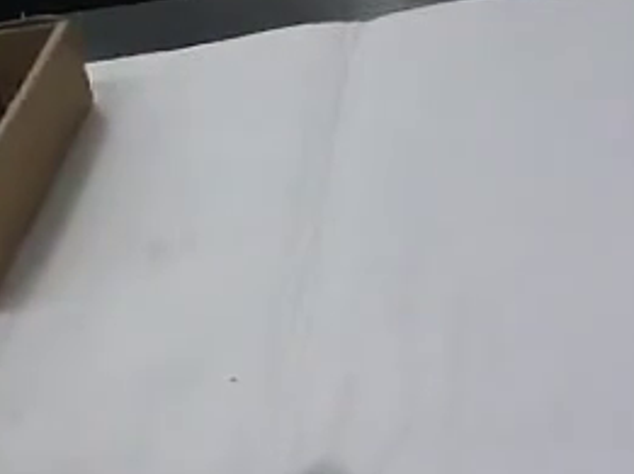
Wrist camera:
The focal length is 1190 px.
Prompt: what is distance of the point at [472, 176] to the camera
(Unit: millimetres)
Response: 443 millimetres

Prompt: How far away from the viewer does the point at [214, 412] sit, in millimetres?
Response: 370 millimetres

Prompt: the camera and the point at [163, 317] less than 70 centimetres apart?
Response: Yes

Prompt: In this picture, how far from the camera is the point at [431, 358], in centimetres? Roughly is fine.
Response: 37 centimetres

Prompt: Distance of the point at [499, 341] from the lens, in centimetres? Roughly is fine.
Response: 37 centimetres

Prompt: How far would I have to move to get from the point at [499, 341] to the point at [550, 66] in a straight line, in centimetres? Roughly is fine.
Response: 16 centimetres

